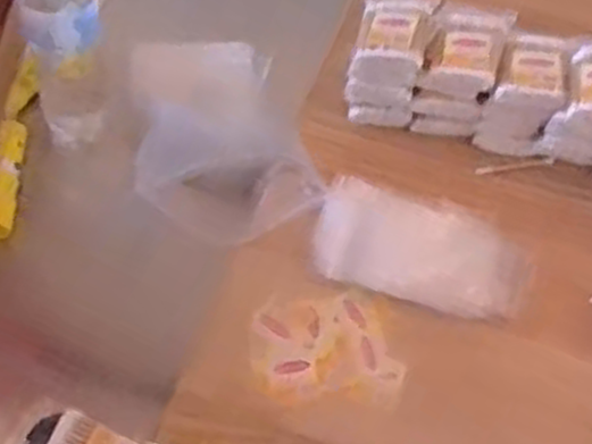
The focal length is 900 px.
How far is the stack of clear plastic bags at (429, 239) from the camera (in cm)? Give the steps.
Endpoints: (315, 220), (522, 282)
Actual span: about 17.6 cm
Apparent span = sqrt((522 - 315)^2 + (282 - 220)^2) = 216 px
Depth = focal length * actual span / apparent span = 900 * 17.6 / 216 = 73.3 cm
